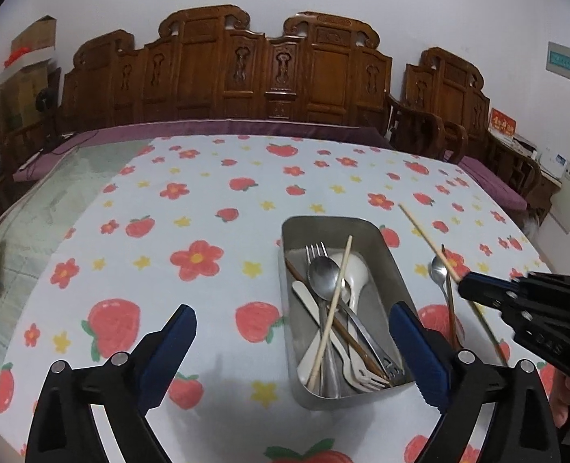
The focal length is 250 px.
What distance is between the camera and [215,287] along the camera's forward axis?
274mm

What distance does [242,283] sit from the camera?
28.4 centimetres

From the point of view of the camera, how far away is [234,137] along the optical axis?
2.126ft

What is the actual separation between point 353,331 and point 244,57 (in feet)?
4.395

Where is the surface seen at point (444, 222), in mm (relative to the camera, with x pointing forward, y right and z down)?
(421, 314, -18)

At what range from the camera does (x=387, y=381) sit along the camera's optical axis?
0.622ft

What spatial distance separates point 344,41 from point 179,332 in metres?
1.457

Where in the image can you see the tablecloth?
(212,203)

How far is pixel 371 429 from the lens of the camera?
0.161m

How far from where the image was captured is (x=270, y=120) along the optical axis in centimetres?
120.3

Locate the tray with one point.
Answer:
(290,305)

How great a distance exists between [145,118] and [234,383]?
1449mm

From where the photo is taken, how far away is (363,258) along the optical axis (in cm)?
32.5

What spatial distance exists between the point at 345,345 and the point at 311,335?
1.42 inches

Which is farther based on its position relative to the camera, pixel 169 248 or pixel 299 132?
pixel 299 132

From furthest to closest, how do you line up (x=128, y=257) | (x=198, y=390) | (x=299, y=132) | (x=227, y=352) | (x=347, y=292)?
1. (x=299, y=132)
2. (x=128, y=257)
3. (x=347, y=292)
4. (x=227, y=352)
5. (x=198, y=390)

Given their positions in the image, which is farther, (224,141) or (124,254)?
(224,141)

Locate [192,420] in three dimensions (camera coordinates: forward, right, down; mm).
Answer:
(158, -81, 162)

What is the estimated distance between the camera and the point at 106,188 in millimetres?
423
